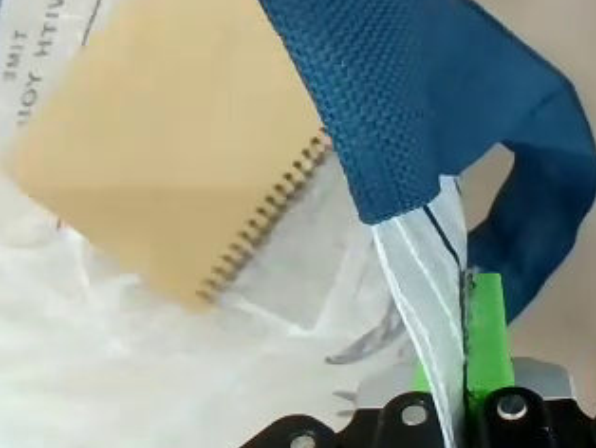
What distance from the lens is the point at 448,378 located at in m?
0.11

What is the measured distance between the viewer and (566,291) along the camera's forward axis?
0.38 m

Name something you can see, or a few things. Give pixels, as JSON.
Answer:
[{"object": "strap", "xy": [422, 76]}, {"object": "brown spiral notebook", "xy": [175, 164]}, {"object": "bag", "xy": [16, 76]}]

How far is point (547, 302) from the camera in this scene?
0.38 m

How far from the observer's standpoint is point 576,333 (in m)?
0.38

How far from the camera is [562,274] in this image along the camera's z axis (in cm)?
37.7

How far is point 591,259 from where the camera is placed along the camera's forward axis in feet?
1.22

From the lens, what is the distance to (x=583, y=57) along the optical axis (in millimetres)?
355

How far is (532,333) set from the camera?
387mm
